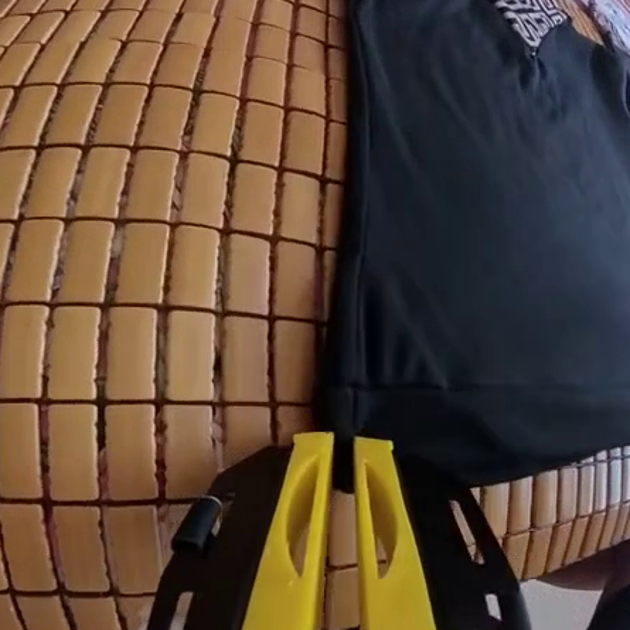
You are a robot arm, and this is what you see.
Give the depth of the spot at (156, 373) relative to the camera.
1. 0.33 m
2. 0.07 m
3. 0.73 m
4. 0.15 m
4
The spot at (479, 227) is how far from the camera?
1. 0.23 m
2. 0.11 m
1
How far into the scene is the spot at (17, 537), counting from the camera?
1. 0.11 m
2. 0.21 m
1
what is the distance from camera to the spot at (552, 523) minus the distance to the spot at (179, 290)
1. 0.04 m
2. 0.07 m
3. 0.01 m
4. 0.02 m
1
Is the spot at (269, 602) nearer than 0.14 m to the camera or not?
1. No
2. Yes
2
